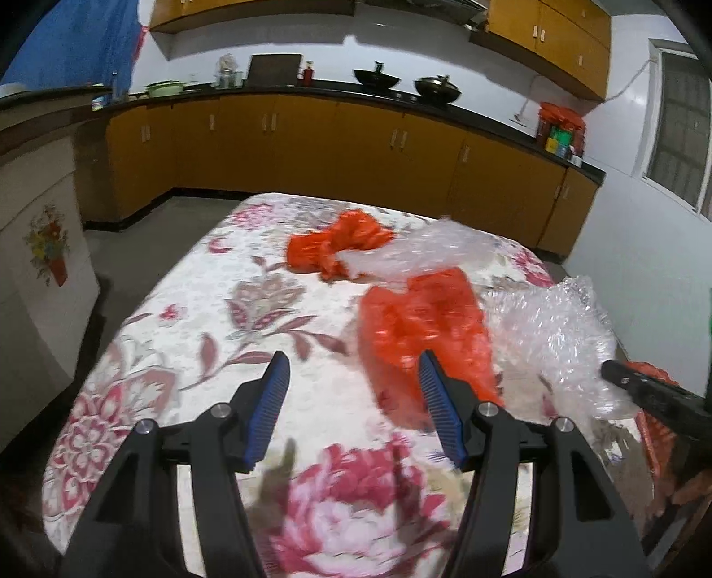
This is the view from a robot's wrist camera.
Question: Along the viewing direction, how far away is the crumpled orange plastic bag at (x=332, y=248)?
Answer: Approximately 27.5 cm.

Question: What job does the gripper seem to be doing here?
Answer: Probably handling or tidying plastic bags.

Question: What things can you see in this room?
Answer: I can see a table with a floral cloth, orange-red and clear plastic bags, wooden cabinets, a dark countertop with pans, a window and black gripper jaws.

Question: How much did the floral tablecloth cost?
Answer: I can't tell from the photo.

